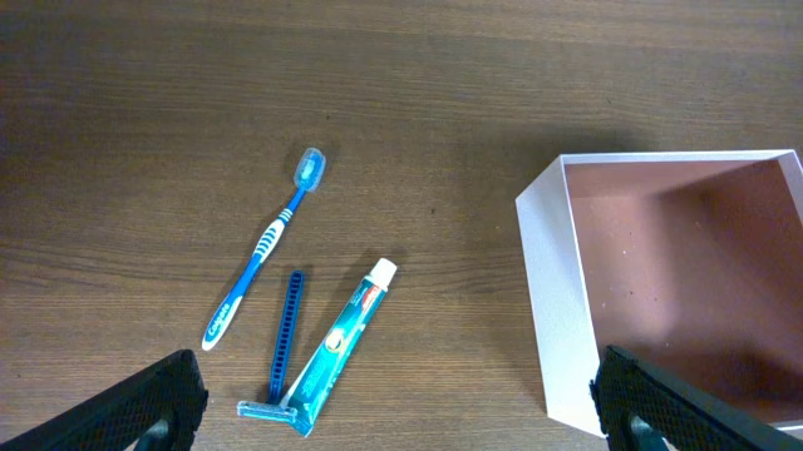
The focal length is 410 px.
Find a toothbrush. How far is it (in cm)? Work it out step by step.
Pixel: (314, 160)
Opposite edges: (210, 348), (320, 152)
Apparent span = √((320 - 210)² + (348 - 152)²) = 225 px
Physical span ≈ 18.4 cm
Depth = focal length · physical span / apparent span = 410 · 18.4 / 225 = 33.5 cm
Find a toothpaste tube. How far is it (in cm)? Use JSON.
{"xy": [296, 411], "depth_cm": 30.2}
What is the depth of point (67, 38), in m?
0.40
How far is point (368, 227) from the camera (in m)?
0.36
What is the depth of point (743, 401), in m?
0.34
